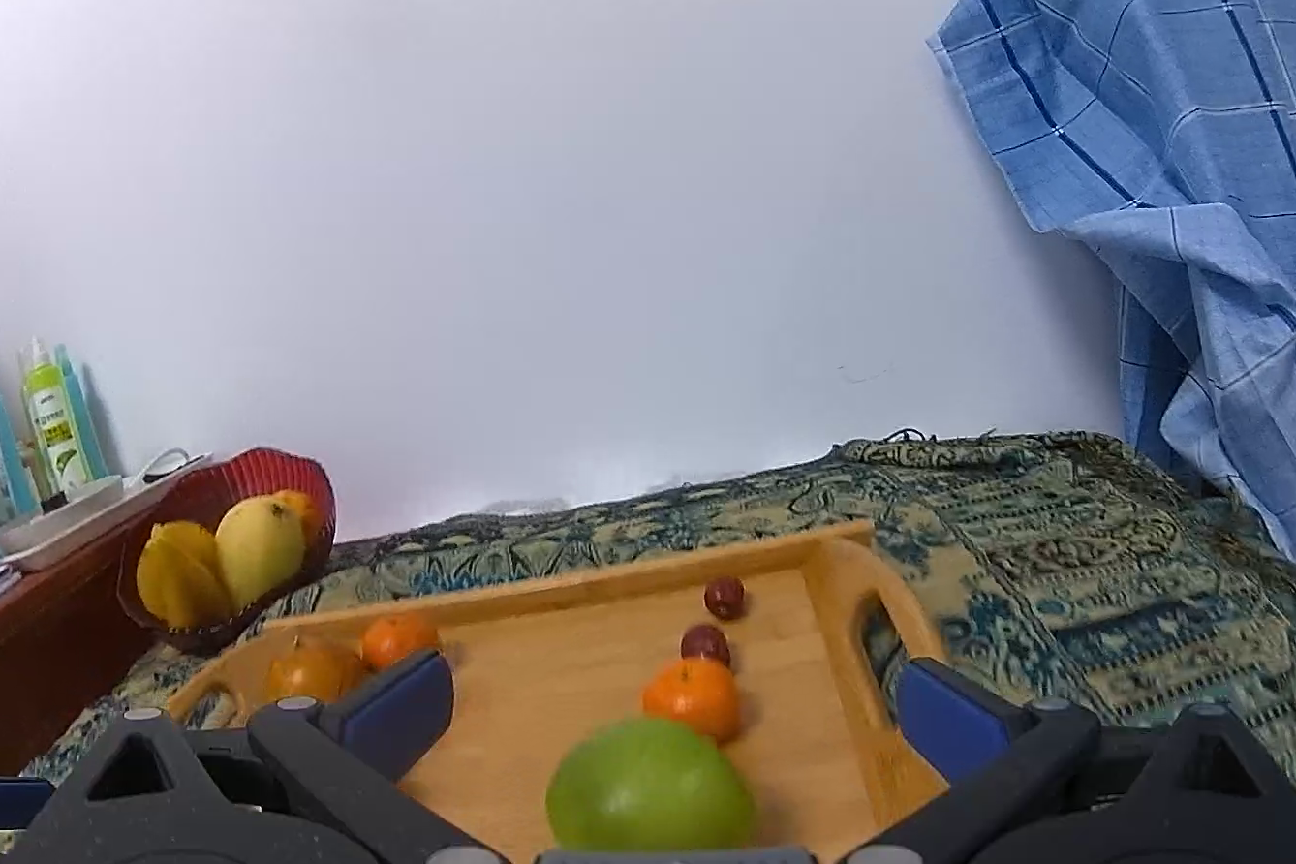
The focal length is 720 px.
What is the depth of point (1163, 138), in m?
0.456
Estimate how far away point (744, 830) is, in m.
0.184
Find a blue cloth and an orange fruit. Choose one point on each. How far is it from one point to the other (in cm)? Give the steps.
Blue cloth: pixel (1205, 74), depth ≈ 44.0 cm
Orange fruit: pixel (694, 690), depth ≈ 26.0 cm
Difference across the image ≈ 64.6 cm
Depth difference = 44.0 − 26.0 = 18.0 cm
Straight-line distance = √(difference across the image² + depth difference²) = √(64.6² + 18.0²) = 67.1 cm
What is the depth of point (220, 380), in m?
0.705
